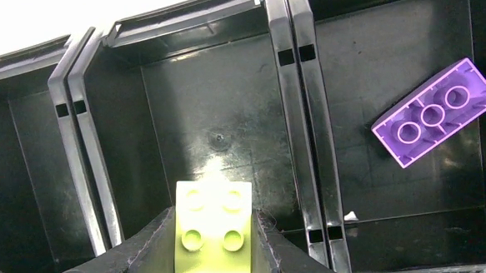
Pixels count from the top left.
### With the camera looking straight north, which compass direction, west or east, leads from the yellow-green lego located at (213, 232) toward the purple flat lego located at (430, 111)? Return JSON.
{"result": "east"}

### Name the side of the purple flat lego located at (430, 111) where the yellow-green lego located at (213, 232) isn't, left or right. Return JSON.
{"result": "right"}

